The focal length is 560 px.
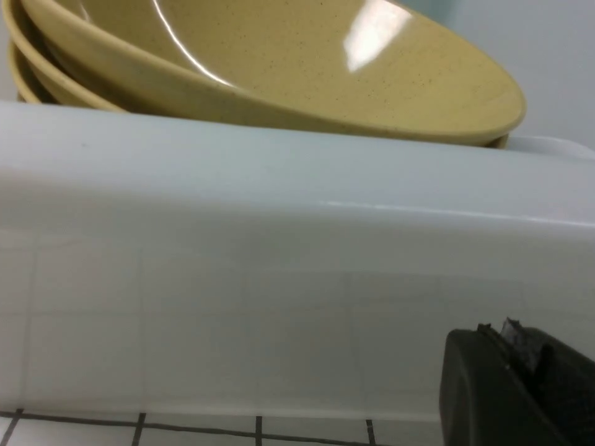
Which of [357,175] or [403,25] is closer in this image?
[357,175]

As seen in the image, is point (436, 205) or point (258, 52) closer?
point (436, 205)

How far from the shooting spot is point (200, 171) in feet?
0.361

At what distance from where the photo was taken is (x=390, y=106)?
11.95 inches

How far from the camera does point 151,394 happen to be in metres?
0.210

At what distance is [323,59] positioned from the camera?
0.332 meters

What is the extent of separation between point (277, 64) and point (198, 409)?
0.661ft

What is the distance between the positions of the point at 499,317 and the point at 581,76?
29.1 cm

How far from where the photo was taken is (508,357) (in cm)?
10.3

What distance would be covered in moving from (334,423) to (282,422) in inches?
0.89

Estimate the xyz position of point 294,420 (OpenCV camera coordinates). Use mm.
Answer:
(-1, 84, 236)

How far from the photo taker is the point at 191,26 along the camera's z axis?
12.56 inches

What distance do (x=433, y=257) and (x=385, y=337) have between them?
0.066 metres

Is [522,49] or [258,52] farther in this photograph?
[522,49]

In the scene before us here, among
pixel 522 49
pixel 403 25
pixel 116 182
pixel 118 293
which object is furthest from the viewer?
pixel 522 49

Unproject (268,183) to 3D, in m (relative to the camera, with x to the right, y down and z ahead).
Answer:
(-0.006, -0.008, 0.111)

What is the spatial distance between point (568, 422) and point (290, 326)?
0.096 m

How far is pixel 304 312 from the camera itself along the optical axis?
0.546 ft

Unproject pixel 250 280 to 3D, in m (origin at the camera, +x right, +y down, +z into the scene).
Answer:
(-0.013, 0.016, 0.154)

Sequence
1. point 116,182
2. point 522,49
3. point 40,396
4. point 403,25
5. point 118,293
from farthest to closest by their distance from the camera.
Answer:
point 522,49, point 403,25, point 40,396, point 118,293, point 116,182

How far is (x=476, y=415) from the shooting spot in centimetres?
9.1

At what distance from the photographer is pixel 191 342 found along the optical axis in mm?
180

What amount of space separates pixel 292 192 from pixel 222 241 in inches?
0.69
